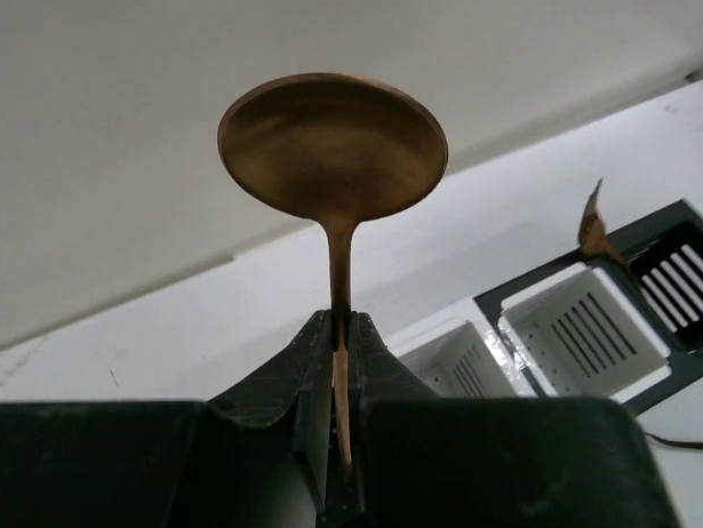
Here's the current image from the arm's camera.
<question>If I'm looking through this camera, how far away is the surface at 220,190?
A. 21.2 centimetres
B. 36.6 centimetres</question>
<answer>B</answer>
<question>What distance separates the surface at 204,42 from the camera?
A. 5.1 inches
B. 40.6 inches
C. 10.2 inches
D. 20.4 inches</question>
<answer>C</answer>
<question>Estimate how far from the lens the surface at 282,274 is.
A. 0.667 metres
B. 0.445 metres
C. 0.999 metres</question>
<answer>B</answer>
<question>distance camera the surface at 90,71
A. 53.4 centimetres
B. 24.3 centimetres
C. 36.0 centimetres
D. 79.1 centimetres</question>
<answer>B</answer>
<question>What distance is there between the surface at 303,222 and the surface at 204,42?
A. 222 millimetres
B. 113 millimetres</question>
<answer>A</answer>
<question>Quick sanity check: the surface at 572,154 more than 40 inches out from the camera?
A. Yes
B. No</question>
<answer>B</answer>
